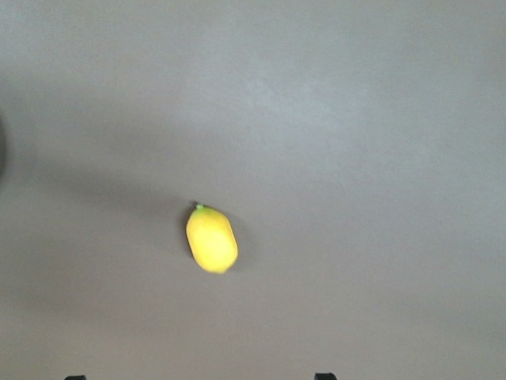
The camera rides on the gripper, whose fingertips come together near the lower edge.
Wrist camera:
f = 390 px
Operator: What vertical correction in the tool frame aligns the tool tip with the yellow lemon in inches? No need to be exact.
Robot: 1 inch up
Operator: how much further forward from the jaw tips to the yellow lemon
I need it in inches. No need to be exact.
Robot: 12 inches
